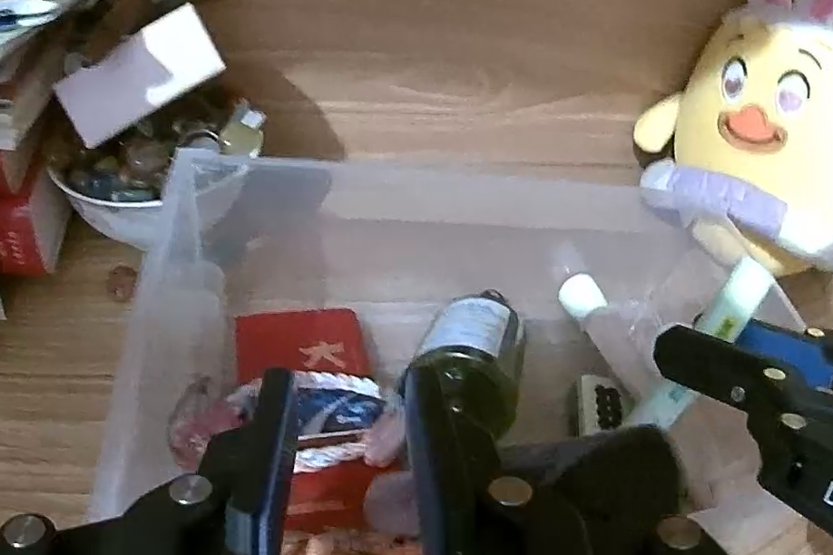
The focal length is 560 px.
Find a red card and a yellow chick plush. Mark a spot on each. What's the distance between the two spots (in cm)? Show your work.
Red card: pixel (303, 339), depth ≈ 23.4 cm
Yellow chick plush: pixel (772, 126), depth ≈ 25.5 cm
Offset in the image plane ≈ 28.9 cm
Depth offset = 25.5 - 23.4 = 2.1 cm
Straight-line distance = sqrt(offset in the image plane^2 + depth offset^2) = sqrt(28.9^2 + 2.1^2) = 29.0 cm
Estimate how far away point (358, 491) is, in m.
0.160
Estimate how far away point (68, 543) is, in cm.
6.9
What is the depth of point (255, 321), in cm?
24.0
